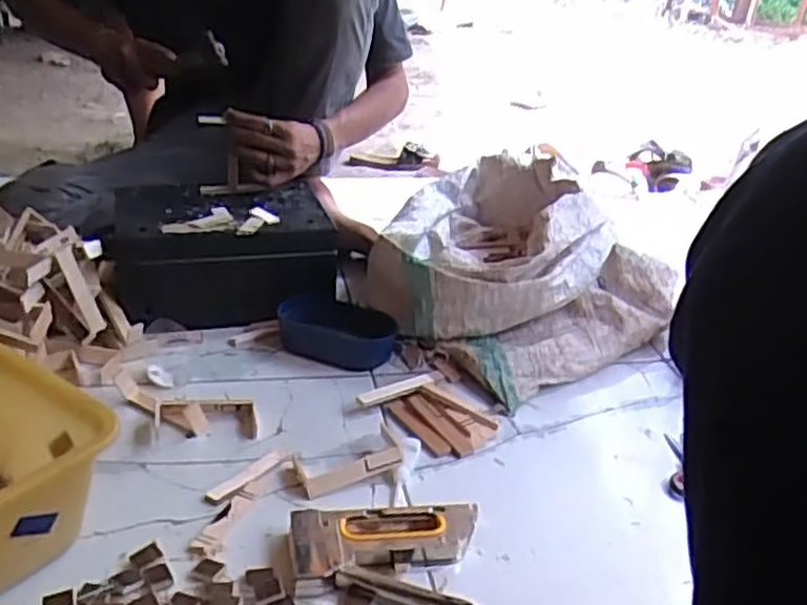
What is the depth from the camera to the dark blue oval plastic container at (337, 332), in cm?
97.0
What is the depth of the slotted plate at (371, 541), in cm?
67.7
